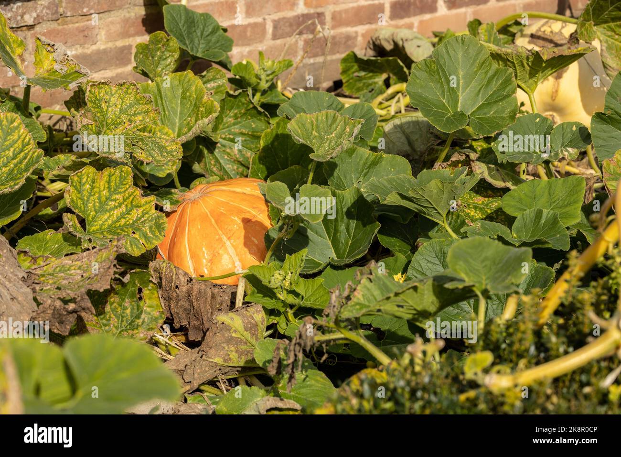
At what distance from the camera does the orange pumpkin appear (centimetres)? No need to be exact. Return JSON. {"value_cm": 243}
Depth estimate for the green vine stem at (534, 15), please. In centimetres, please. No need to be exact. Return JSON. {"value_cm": 322}
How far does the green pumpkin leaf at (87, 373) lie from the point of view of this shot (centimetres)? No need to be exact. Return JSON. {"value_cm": 148}
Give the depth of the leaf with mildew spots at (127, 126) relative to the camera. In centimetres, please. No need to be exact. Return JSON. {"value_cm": 233}
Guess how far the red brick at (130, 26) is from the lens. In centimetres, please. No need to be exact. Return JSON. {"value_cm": 292}
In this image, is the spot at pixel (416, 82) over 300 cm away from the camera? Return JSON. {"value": false}
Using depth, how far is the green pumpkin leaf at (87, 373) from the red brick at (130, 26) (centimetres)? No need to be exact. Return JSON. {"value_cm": 170}
